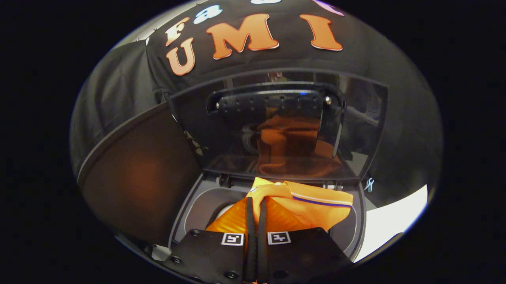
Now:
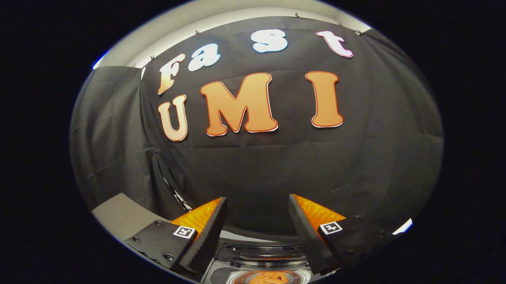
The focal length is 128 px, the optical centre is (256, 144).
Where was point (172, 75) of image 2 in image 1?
[178, 31]
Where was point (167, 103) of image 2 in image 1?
[175, 48]
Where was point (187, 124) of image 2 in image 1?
[194, 56]
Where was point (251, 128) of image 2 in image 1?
[254, 47]
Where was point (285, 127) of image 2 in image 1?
[286, 46]
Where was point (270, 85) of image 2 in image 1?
[268, 20]
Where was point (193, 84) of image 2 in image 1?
[199, 30]
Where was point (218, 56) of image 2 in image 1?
[220, 10]
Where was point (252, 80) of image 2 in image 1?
[252, 18]
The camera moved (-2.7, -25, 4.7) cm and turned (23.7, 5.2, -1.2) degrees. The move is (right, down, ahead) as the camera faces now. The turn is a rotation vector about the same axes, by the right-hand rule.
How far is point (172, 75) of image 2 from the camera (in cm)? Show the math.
Same point in image 1: (178, 31)
Lens distortion: too large to triangulate
Estimated depth ≈ 63.0 cm
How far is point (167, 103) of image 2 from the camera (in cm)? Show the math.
Same point in image 1: (175, 48)
Lens distortion: too large to triangulate
Estimated depth ≈ 67.5 cm
